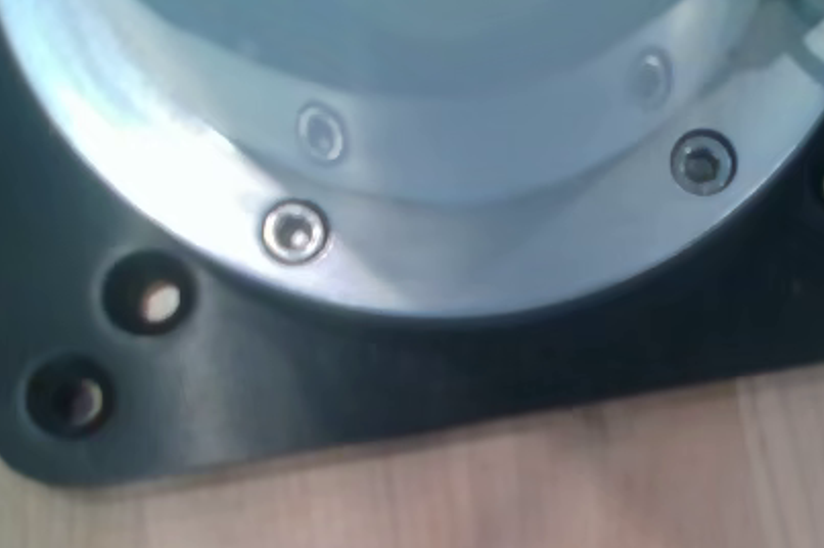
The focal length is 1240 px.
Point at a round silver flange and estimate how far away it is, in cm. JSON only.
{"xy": [473, 178], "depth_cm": 12.3}
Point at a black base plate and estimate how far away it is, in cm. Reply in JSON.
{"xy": [534, 381], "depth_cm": 16.5}
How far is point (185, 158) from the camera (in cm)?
16.0
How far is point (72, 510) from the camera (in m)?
0.177
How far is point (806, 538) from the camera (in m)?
0.180
